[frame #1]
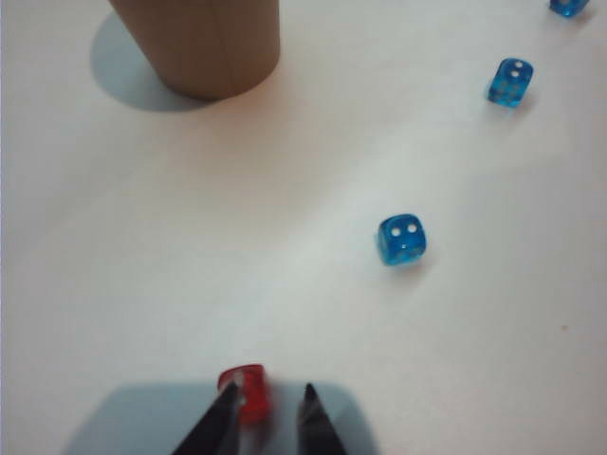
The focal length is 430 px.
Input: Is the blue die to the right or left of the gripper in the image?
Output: Right
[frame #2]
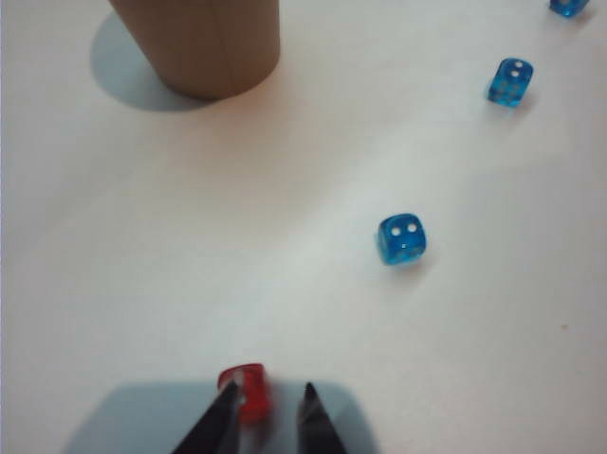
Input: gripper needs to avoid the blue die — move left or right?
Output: Left
